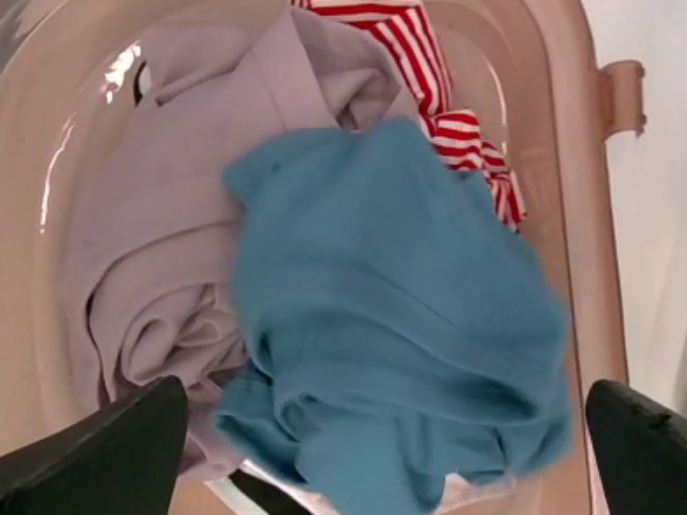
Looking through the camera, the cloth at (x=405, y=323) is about 28.9 cm away.
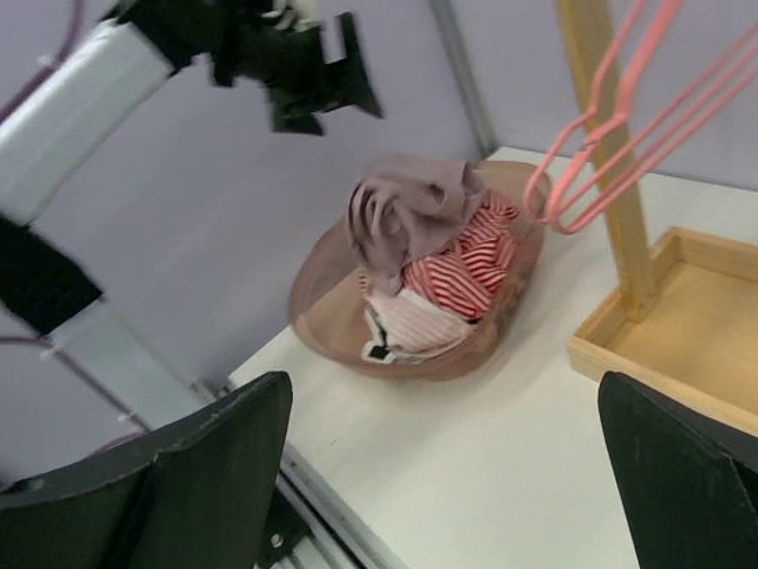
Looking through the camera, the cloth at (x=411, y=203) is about 74.1 cm away.
